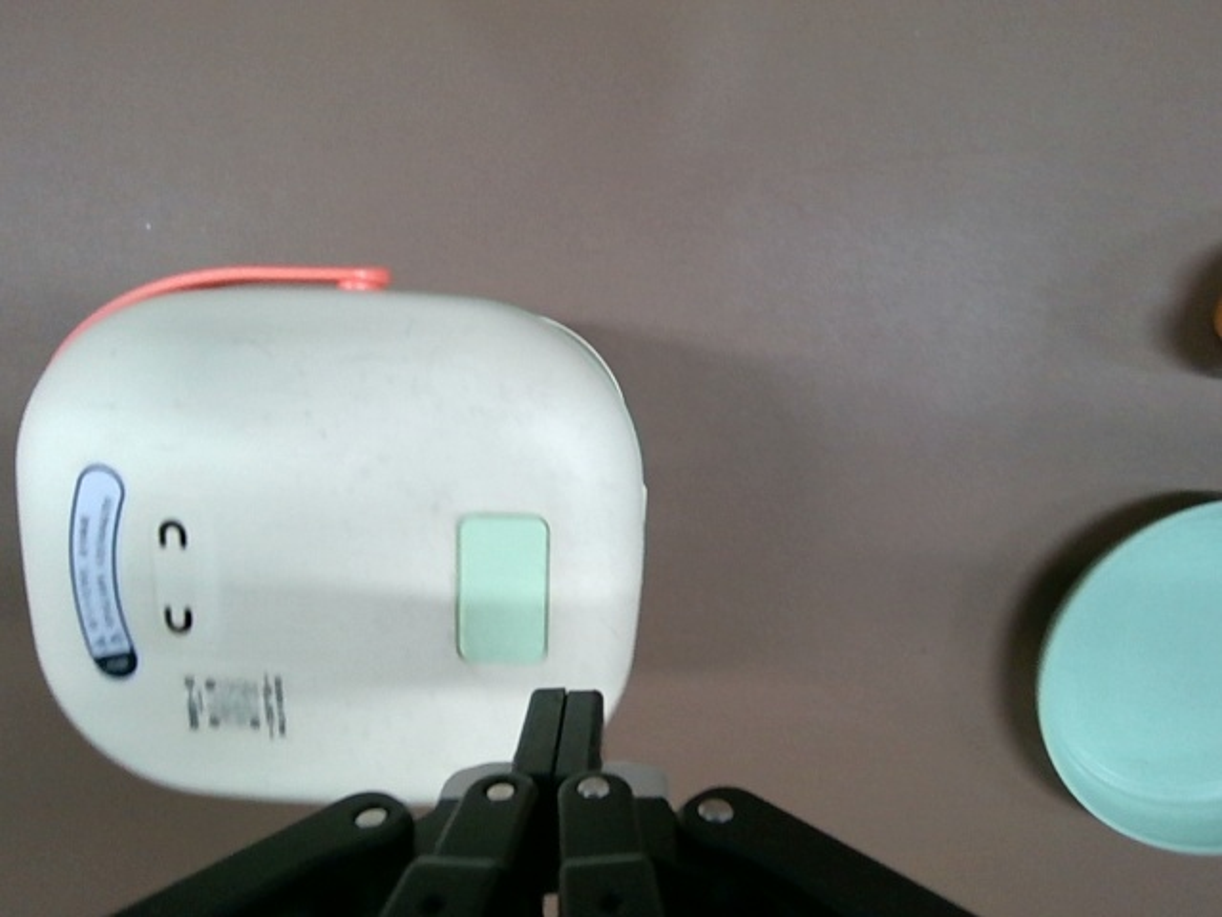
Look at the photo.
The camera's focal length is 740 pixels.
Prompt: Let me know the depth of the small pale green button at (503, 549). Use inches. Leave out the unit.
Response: 8.2

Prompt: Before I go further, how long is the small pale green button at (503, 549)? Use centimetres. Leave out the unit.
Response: 4.4

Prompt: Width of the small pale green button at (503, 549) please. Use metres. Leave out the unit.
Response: 0.025

